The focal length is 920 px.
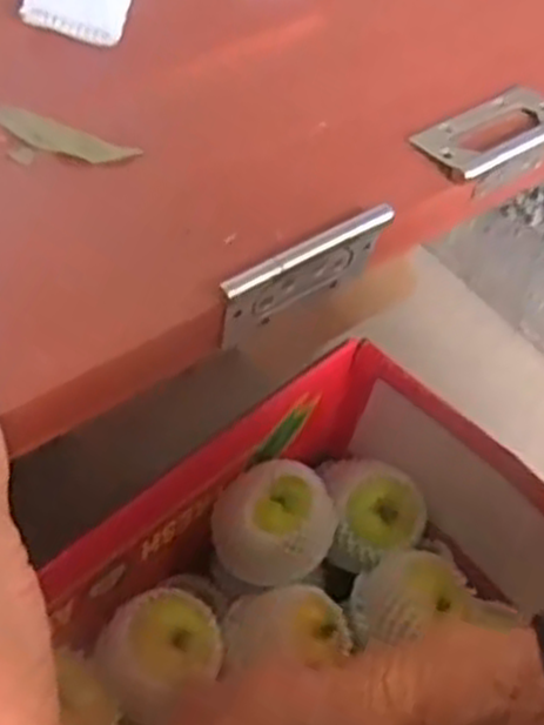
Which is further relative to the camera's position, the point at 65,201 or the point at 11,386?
the point at 65,201

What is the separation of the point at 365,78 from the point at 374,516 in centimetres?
28.3

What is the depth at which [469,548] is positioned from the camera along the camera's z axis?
26.02 inches

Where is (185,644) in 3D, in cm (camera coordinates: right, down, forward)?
(-5.3, 17.1, 55.6)

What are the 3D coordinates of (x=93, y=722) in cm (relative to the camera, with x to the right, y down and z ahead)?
(-10.3, 20.7, 52.8)

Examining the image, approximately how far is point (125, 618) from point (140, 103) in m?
0.306

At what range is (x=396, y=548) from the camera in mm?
615

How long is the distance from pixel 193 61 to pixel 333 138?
96mm

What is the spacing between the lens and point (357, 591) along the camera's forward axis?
0.608 m

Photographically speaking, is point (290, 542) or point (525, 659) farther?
point (290, 542)

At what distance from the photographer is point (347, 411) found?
0.650 metres

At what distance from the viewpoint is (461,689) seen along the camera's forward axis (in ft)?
1.146

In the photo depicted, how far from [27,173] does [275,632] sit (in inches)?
12.38

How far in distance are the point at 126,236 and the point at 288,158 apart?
0.333 feet

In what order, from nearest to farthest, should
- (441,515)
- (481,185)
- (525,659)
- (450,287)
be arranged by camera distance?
(525,659) → (481,185) → (441,515) → (450,287)

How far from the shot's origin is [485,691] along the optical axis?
34.5cm

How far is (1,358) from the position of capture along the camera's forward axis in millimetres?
394

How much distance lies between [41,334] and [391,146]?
0.227m

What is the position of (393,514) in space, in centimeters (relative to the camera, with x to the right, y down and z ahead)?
(8.2, 10.3, 62.8)

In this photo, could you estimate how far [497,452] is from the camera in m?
0.599

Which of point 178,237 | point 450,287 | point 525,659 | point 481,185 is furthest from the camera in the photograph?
point 450,287

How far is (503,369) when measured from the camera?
0.929 m

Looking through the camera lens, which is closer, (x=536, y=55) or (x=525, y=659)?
(x=525, y=659)
